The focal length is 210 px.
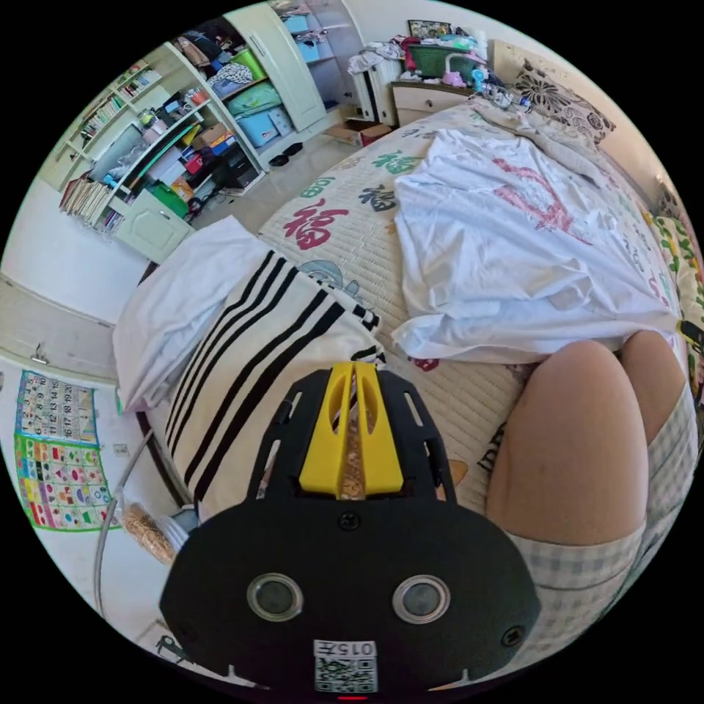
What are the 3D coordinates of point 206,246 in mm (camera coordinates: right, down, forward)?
(-202, -152, 210)

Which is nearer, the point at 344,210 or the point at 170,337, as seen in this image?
the point at 170,337

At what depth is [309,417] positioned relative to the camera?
0.084 m

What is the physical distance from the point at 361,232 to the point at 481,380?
264mm

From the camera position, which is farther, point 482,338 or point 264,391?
point 482,338

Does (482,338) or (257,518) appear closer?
(257,518)

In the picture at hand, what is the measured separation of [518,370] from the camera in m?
0.198

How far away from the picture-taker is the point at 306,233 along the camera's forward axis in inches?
11.94

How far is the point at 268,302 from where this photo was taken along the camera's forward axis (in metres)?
0.193

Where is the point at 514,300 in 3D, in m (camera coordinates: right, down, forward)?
(0.200, -0.074, 0.208)

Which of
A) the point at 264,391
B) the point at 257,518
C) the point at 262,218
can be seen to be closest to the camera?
the point at 257,518

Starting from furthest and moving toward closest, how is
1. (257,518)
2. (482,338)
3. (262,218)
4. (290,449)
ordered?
(262,218), (482,338), (290,449), (257,518)

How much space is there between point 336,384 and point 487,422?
0.195 m

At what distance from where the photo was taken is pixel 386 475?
0.063 metres

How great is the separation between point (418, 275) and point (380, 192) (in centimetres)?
20.0

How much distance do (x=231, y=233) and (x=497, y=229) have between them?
39.2 cm

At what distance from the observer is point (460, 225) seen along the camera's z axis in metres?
0.242

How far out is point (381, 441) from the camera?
0.075 metres

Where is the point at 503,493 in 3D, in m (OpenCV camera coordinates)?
(0.146, 0.134, 0.145)

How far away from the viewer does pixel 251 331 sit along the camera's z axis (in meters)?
0.182

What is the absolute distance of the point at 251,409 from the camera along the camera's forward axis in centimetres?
15.9

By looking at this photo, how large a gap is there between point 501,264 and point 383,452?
11.33 inches

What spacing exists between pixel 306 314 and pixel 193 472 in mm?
205
